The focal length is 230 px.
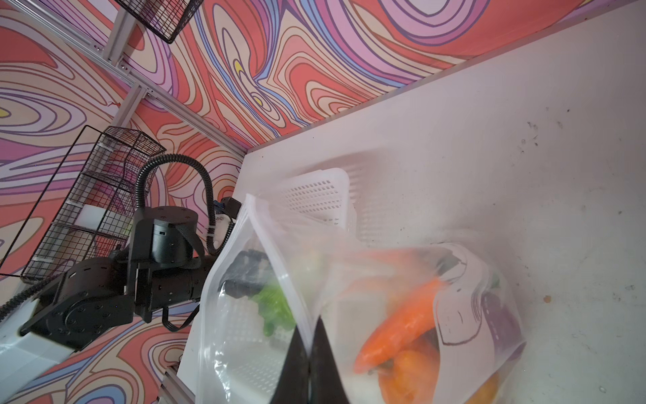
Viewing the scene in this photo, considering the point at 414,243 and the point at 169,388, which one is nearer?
the point at 414,243

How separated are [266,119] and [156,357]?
76.3cm

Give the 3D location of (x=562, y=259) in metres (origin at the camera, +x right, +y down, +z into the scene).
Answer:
(0.294, 0.063, 0.263)

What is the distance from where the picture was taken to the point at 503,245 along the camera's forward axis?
301 millimetres

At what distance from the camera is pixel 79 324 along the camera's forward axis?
0.232m

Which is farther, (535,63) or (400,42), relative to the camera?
(400,42)

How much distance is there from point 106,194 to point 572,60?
982 millimetres

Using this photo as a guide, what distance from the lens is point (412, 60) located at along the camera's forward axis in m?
0.487

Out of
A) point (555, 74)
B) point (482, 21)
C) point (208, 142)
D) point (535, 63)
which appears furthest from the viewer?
point (208, 142)

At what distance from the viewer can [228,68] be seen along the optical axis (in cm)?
61.7

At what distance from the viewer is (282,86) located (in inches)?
24.66

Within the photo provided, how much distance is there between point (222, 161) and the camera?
0.893 m

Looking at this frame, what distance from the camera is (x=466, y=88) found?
42.0 cm

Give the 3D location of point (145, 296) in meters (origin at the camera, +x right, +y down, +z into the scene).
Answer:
(-0.202, 0.109, 0.277)

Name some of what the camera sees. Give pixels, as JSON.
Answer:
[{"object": "clear zip-top bag", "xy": [244, 315]}, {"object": "carrot", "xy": [402, 322]}, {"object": "pumpkin", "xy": [409, 371]}, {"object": "purple onion", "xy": [500, 322]}]

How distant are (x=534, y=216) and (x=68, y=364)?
973 mm

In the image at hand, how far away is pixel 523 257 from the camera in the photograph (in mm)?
285

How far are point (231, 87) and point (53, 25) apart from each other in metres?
0.427
